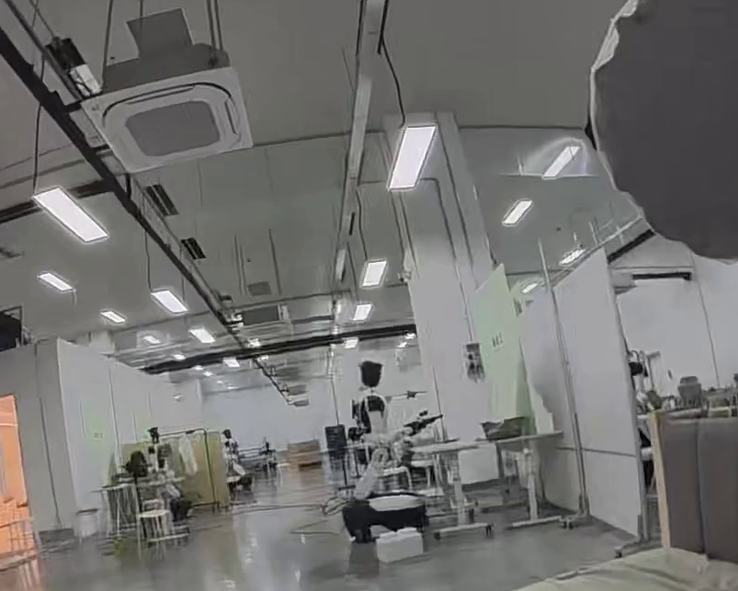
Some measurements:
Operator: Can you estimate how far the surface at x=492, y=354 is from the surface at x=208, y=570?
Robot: 10.4 ft
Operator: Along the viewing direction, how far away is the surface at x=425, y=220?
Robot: 23.3 ft
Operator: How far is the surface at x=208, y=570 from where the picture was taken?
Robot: 12.4 ft
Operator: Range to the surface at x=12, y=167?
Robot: 18.6 ft
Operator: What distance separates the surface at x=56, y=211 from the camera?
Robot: 14.1 ft
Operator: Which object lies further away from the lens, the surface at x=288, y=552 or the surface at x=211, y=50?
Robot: the surface at x=288, y=552
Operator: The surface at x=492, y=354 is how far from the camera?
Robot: 15.5 ft
